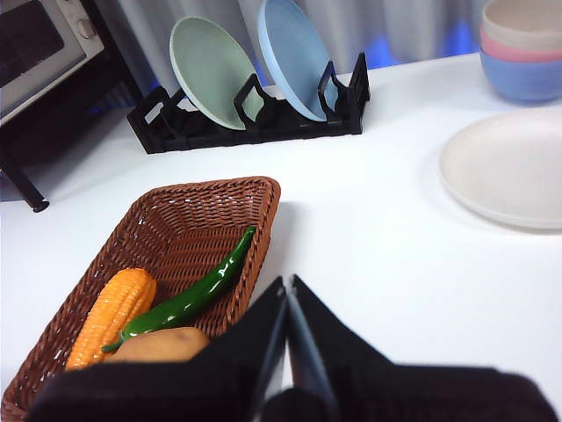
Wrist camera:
Of the point at (x=272, y=38) and the point at (x=88, y=25), the one with the larger depth is the point at (x=88, y=25).
In camera coordinates, the point at (x=313, y=69) has a depth of 65.3cm.
The camera depth at the point at (x=480, y=297) is 35.8cm.
The point at (x=52, y=116) has a depth from the camera of 71.4cm.
The distance from the camera to the point at (x=517, y=266) is 37.1cm.
Measured from the camera, the point at (x=154, y=207) is 50.4cm away.
The vector from the point at (x=313, y=69) to the point at (x=88, y=25) has a length of 48.6cm.
